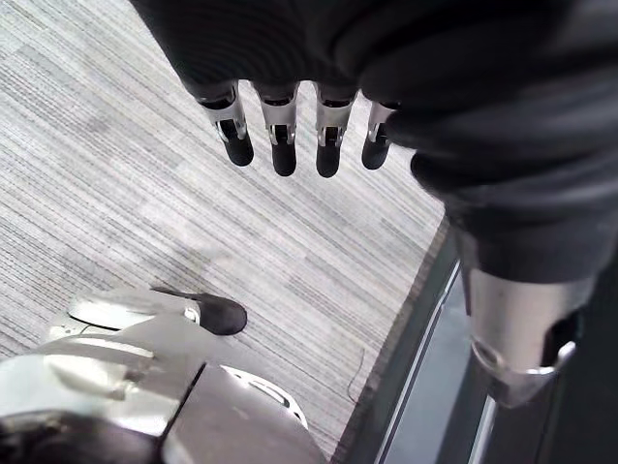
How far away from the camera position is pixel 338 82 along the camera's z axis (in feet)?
0.331

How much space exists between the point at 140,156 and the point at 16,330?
0.342 m

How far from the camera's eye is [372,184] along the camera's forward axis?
716 millimetres

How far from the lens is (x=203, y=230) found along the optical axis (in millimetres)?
574

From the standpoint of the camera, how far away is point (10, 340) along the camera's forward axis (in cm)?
45.4

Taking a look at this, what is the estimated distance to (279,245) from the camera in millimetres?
613

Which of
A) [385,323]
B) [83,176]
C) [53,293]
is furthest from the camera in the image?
[385,323]

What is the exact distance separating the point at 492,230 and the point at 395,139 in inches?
1.20

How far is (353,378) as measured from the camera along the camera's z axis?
60.1 centimetres

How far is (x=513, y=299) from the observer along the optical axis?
7.2 cm

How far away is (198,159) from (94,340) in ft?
1.632

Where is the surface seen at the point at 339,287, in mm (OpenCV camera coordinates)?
(67, 121, 636)

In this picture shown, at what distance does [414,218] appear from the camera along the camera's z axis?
2.404ft

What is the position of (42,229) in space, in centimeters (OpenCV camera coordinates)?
(-43.9, -0.4, 49.7)

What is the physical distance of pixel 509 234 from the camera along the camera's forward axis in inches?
2.47

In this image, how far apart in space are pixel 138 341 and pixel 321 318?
0.460m

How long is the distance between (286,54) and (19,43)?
754 mm

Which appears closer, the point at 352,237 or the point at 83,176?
the point at 83,176

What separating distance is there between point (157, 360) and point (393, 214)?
2.119 feet

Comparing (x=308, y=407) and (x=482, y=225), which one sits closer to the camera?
(x=482, y=225)

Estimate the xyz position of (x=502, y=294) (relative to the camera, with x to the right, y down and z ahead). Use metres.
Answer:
(0.049, 0.016, 0.073)

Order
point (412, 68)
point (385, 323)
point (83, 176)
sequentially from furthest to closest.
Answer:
point (385, 323), point (83, 176), point (412, 68)

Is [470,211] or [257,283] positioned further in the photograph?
[257,283]
